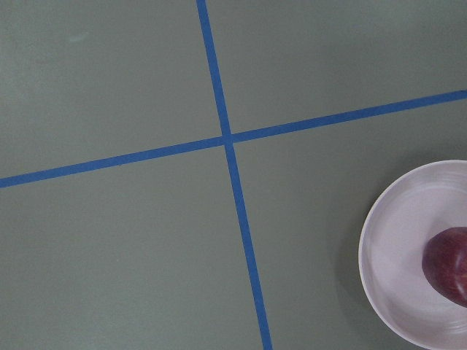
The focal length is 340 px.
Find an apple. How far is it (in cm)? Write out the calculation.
Pixel: (449, 265)
Endpoints: (444, 230), (444, 296)
Apparent size = 296 - 230 = 66 px
Actual size: about 6.4 cm
Distance = focal length * actual size / apparent size = 340 * 6.4 / 66 = 33.0 cm
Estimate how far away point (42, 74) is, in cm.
37.8
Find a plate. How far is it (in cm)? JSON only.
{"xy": [394, 255], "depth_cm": 37.0}
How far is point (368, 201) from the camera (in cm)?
37.8
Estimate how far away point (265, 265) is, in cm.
37.9
